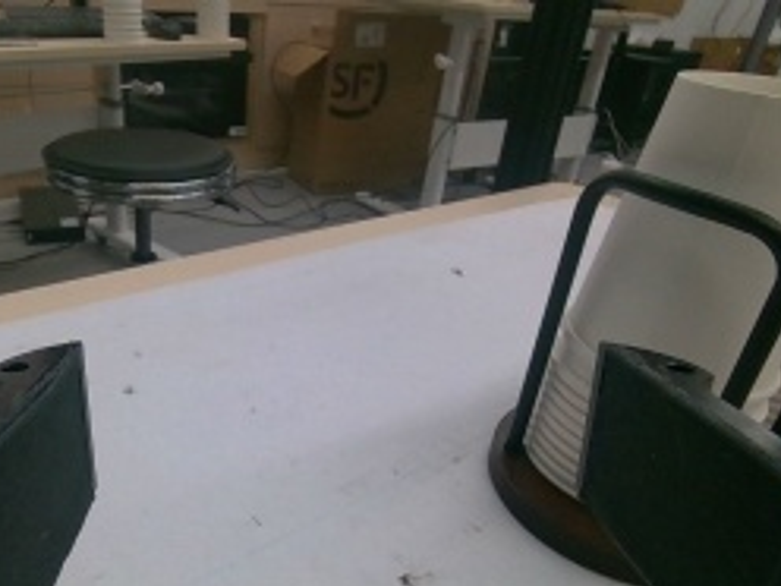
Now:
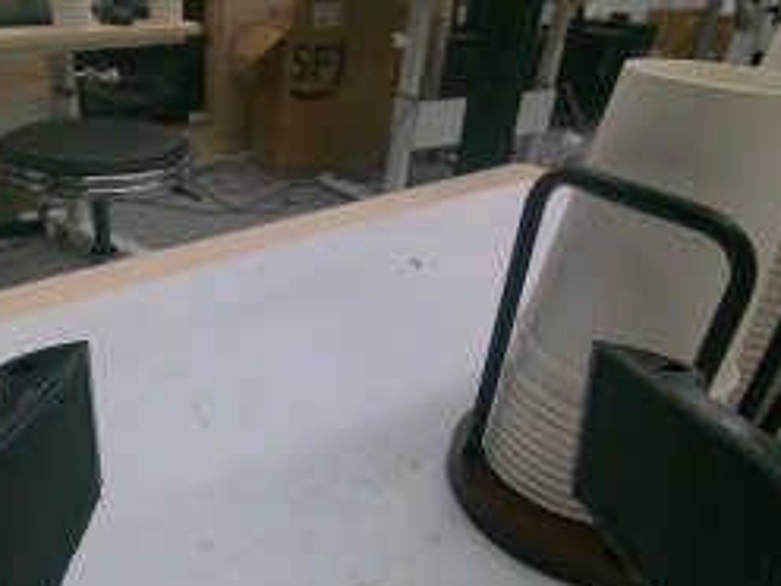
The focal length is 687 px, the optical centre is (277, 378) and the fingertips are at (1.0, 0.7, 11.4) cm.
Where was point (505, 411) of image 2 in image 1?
[549, 409]
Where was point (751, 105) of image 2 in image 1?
out of view
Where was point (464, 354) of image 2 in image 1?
[506, 359]
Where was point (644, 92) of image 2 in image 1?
[695, 101]
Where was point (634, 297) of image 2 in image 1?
[679, 299]
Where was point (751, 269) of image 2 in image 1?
out of view
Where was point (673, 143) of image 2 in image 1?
[722, 150]
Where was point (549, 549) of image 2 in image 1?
[588, 543]
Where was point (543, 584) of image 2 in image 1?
[581, 575]
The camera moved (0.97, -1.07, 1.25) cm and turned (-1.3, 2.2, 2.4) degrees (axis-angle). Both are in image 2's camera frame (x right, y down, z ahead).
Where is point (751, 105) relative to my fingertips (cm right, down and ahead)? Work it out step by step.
Match in image 1: out of view, so can't triangulate
Estimated depth ≈ 17.4 cm
Right of the camera ≈ 12.2 cm
Down from the camera ≈ -7.0 cm
From the fingertips = (right, down, depth) − fingertips = (12.2, -7.0, 17.4) − (1.0, 0.7, 11.4) = (11.2, -7.7, 6.0) cm
Between the fingers? no
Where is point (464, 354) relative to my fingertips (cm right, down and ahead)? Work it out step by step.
Match in image 1: (506, 359)
Lens distortion: small
With the camera's turn undone = (506, 359) rotated by (1.3, -2.2, -2.4) degrees = (476, 335)
Shift in y = 335 − 354 = -19 px
Pixels from centre = 335 − 378 = -43 px
Depth = (focal length × move down − pixels from centre × move ahead) ÷ shift = (687 × (-1.07) − (-43) × 1.25) ÷ (-19) = (-735.09 − (-53.75)) ÷ (-19) = -681.34 ÷ (-19) = 35.9 cm
Right of the camera = (x − centre x) × depth ÷ focal length = (464 − 277) × 35.9 ÷ 687 = 9.8 cm
Down from the camera = (y − centre y) × depth ÷ focal length = (354 − 378) × 35.9 ÷ 687 = -1.3 cm
From the fingertips = (right, down, depth) − fingertips = (9.8, -1.3, 35.9) − (1.0, 0.7, 11.4) = (8.8, -2.0, 24.5) cm
Between the fingers? no
